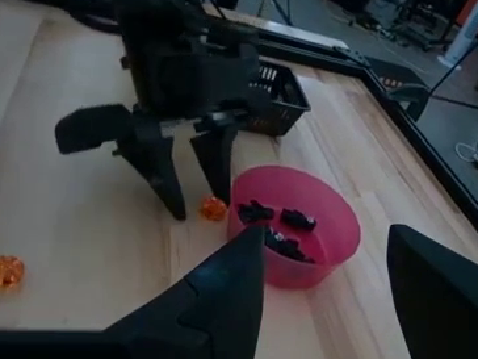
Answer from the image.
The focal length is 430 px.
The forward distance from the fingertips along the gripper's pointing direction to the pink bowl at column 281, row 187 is 29 cm.
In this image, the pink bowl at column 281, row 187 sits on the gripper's left.
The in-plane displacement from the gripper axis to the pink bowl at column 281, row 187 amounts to 1 cm to the left and 11 cm down.
